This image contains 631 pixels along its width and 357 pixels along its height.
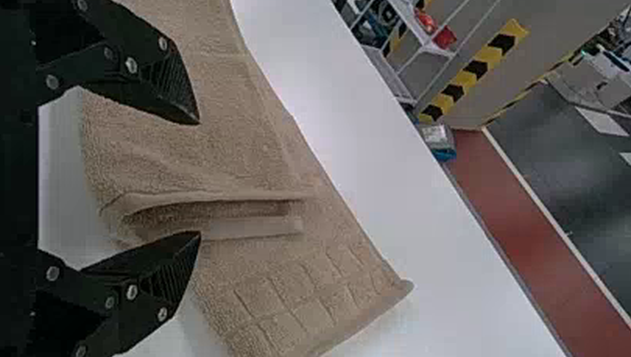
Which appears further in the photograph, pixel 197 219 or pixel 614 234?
pixel 614 234

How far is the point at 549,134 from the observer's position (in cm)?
375.7

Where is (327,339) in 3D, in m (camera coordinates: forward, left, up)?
(0.256, -0.010, -0.122)

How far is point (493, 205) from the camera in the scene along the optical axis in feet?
7.251

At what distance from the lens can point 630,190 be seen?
399.0 cm

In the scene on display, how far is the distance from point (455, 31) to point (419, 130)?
64.7 cm

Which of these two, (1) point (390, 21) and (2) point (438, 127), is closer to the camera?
(2) point (438, 127)

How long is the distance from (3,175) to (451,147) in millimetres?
2212

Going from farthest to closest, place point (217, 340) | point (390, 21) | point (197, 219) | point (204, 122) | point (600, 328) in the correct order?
point (390, 21) → point (600, 328) → point (204, 122) → point (197, 219) → point (217, 340)

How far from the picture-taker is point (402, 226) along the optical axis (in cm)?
37.6

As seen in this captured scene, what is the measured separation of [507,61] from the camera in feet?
6.675

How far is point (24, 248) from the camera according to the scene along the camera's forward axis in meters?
0.097

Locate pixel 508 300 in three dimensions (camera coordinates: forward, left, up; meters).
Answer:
(0.392, -0.227, -0.143)

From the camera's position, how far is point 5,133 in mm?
95

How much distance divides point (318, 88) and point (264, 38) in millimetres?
104

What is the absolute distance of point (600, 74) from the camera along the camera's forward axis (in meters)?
5.230

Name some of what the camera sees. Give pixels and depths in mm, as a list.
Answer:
- towel (243, 147): 323 mm

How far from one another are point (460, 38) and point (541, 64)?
0.661m
